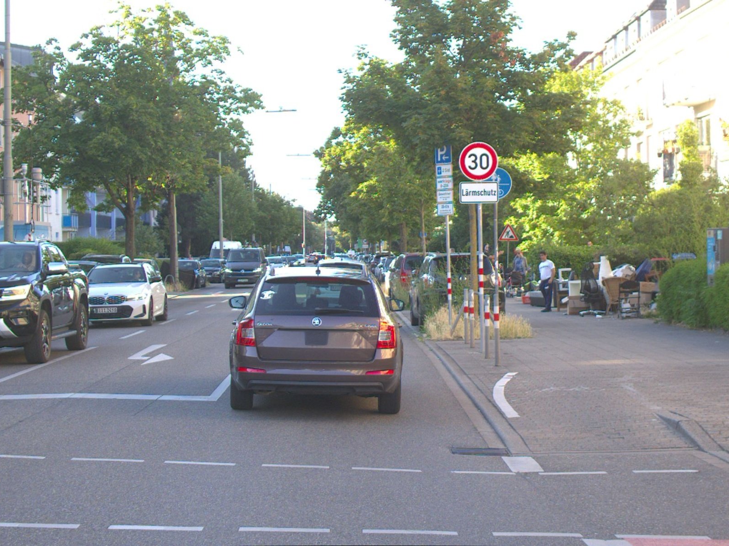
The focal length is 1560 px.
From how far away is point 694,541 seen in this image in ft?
28.9

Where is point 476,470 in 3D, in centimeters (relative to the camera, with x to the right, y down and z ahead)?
(87, 152, 1212)

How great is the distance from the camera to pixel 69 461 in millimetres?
11678

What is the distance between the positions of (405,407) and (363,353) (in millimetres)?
979

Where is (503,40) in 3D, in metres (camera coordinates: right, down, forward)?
(2.52, -4.17, 28.22)

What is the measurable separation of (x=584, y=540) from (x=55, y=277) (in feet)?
50.7

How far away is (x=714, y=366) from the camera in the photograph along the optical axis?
67.8ft

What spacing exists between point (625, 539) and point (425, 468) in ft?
11.4

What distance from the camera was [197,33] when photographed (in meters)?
56.7

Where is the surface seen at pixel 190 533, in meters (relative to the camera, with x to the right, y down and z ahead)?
(-0.96, 1.43, 8.60)

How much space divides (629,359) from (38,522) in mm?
14384

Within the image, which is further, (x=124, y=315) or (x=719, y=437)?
(x=124, y=315)

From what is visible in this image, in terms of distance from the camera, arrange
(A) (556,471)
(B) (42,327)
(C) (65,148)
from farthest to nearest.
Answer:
(C) (65,148), (B) (42,327), (A) (556,471)

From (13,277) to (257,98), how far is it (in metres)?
35.0

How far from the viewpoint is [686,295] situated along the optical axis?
3051 centimetres

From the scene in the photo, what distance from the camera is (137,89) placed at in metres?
53.8

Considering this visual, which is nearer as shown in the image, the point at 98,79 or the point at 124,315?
the point at 124,315

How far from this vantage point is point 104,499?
9.73 meters

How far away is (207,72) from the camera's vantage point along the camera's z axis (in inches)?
2188

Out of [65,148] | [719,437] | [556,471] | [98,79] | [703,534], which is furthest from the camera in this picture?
[98,79]

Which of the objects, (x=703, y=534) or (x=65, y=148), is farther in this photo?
(x=65, y=148)

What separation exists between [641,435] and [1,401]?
676 centimetres

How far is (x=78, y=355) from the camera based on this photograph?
23878mm
